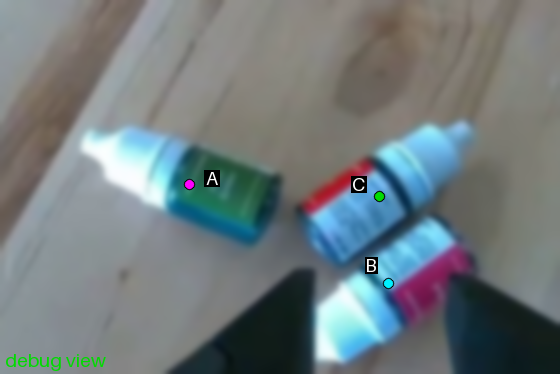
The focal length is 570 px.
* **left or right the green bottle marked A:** Left.
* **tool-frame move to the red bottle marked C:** 0.1 cm to the left, 1.0 cm up and 3.2 cm forward.
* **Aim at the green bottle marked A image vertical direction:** Up.
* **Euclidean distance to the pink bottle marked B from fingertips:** 2.1 cm.
